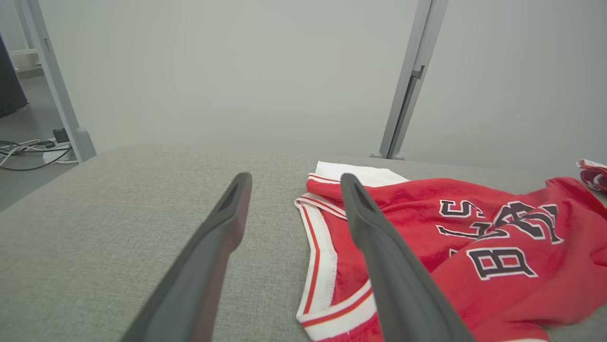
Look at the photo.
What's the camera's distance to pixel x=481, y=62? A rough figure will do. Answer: ~58 centimetres
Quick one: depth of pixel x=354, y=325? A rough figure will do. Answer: ~16 centimetres
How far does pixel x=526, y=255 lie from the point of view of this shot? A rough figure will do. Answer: ~20 centimetres
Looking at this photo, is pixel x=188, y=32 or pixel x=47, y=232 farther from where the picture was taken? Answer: pixel x=188, y=32
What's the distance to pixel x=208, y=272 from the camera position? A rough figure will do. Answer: ~6 centimetres
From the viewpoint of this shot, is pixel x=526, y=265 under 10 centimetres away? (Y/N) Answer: N
